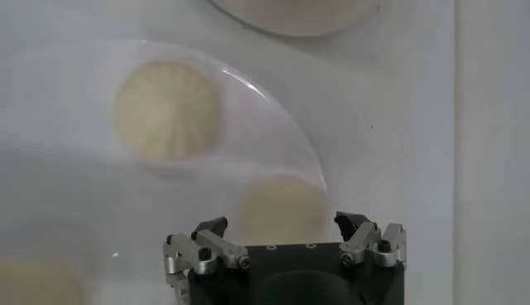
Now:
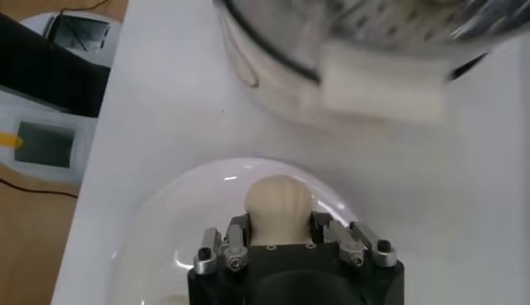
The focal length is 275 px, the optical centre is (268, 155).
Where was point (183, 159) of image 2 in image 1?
[63, 42]
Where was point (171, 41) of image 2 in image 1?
out of view
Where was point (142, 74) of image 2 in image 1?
out of view
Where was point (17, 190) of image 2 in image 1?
out of view
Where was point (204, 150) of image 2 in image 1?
[100, 34]
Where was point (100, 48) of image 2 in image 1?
out of view
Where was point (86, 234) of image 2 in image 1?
out of view
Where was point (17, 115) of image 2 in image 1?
out of view
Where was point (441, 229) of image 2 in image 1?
[387, 164]
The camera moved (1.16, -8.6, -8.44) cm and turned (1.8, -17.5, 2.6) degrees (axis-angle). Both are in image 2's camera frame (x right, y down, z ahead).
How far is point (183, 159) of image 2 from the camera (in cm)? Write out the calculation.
Same point in image 1: (63, 42)
Lens distortion: small
With the camera's turn undone = (63, 42) rotated by (-1.8, 17.5, -2.6) degrees = (170, 74)
Parallax in y = 74 − 159 = -85 px
Pixels from centre = 74 − 155 = -81 px
Depth = (focal length × move down − pixels from centre × move ahead) / parallax = (275 × (-8.6) − (-81) × (-8.44)) / (-85) = (-2365 − 683.64) / (-85) = -3048.64 / (-85) = 35.9 cm
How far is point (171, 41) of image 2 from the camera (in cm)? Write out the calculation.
Same point in image 1: out of view, so can't triangulate
Depth by eye ≈ 38.4 cm
